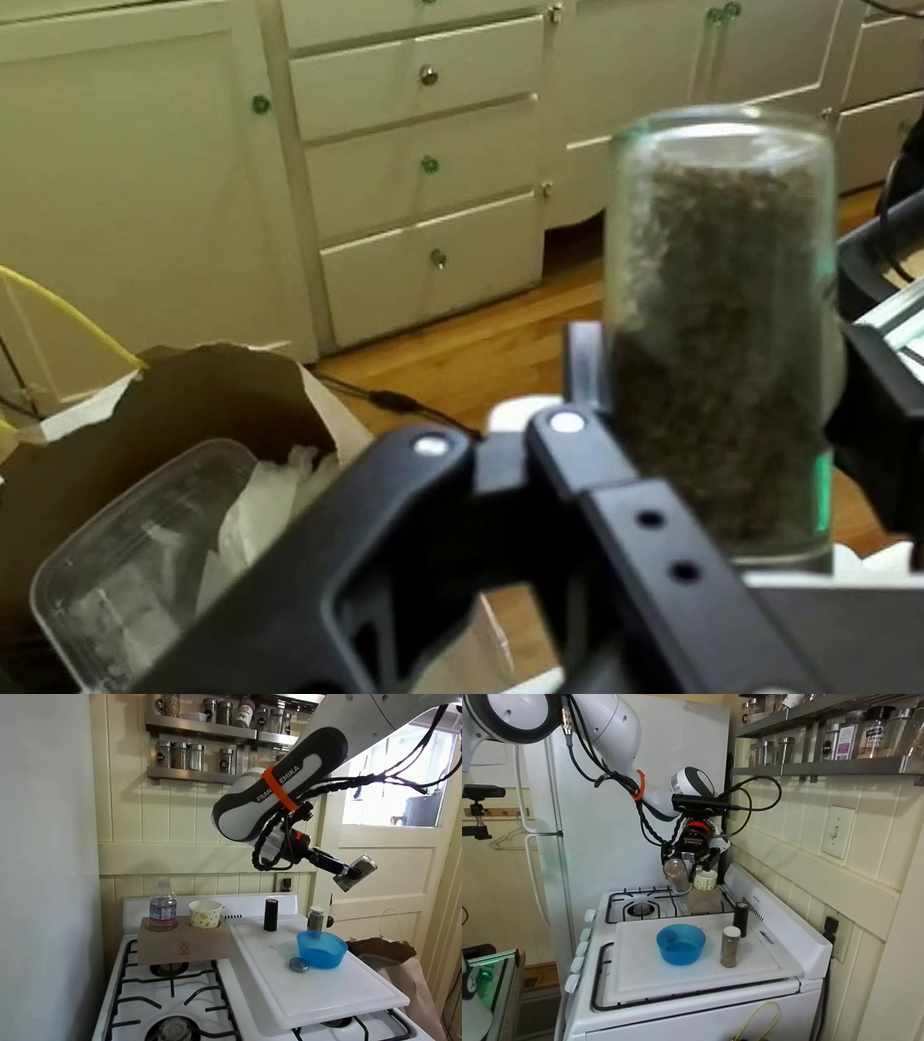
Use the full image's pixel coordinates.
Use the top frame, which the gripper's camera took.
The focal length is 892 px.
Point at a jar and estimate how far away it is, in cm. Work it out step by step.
Position in the image: (724, 238)
Opposite edges: (604, 343), (838, 330)
Size in the image = √((838 - 604)² + (343 - 330)²) = 234 px
Physical size ≈ 4.1 cm
Depth = focal length · physical size / size in the image = 892 · 4.1 / 234 = 15.6 cm
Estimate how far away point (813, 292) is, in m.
0.15
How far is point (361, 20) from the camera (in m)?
1.42
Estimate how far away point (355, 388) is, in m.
1.76
